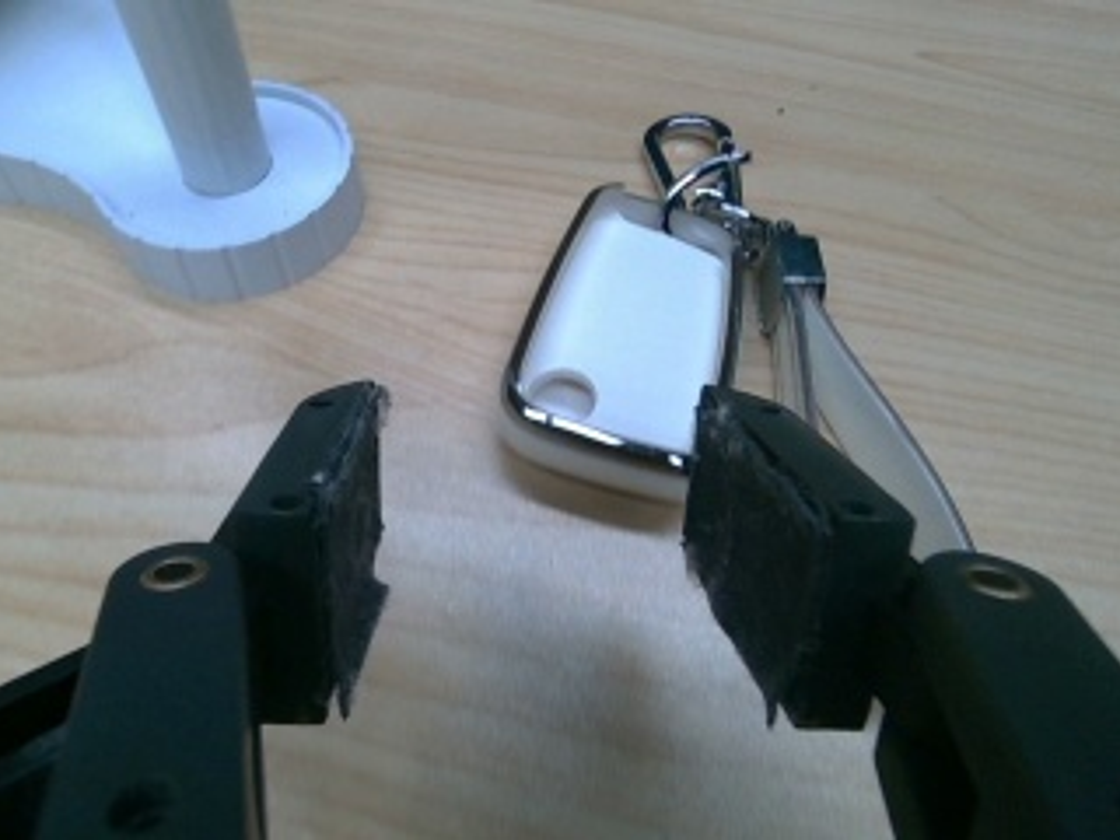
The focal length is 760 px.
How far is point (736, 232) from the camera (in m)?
0.165
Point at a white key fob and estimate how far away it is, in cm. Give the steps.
Location: (621, 348)
Endpoints: (532, 309), (730, 379)
Span in pixels = √((730 - 532)² + (379 - 309)²) = 210 px
Physical span ≈ 4.0 cm
Distance = focal length × physical span / span in pixels = 760 × 4.0 / 210 = 14.5 cm
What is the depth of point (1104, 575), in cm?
13.2
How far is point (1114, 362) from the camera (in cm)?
15.7
